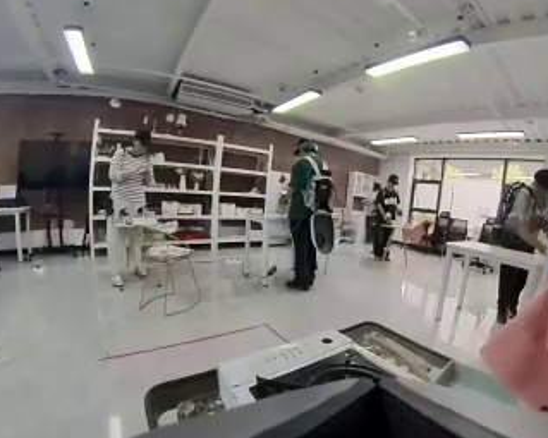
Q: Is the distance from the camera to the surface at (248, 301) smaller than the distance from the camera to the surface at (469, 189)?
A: yes
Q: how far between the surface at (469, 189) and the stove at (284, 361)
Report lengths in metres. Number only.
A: 5.49
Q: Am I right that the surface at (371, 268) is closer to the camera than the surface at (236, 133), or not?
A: yes
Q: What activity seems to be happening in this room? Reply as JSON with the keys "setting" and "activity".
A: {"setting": "large indoor room with tables and shelves", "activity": "several people standing and working at separate tables"}
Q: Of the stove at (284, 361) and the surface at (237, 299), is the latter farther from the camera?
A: yes
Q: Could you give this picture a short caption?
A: People at work in a bright, white-floored room
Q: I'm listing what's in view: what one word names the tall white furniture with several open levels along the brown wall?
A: Shelves
